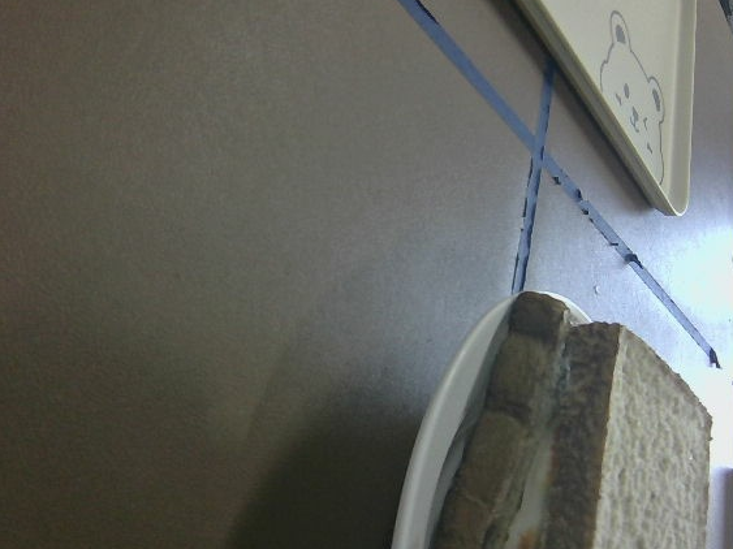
(1) From where this photo was taken, how far away is the bread at pixel (632, 463)?
Solution: 7 inches
(2) What's the depth of the point at (29, 273) in this frame?
Solution: 5 inches
(3) What depth would a depth sensor at the camera report for the point at (551, 401)?
Solution: 7 inches
(4) in the picture how much farther away the point at (305, 129) is than the point at (245, 420)
Solution: 1 inch
(5) Say the depth of the point at (382, 318).
Solution: 8 inches
(6) Say the depth of the point at (149, 177).
Solution: 6 inches
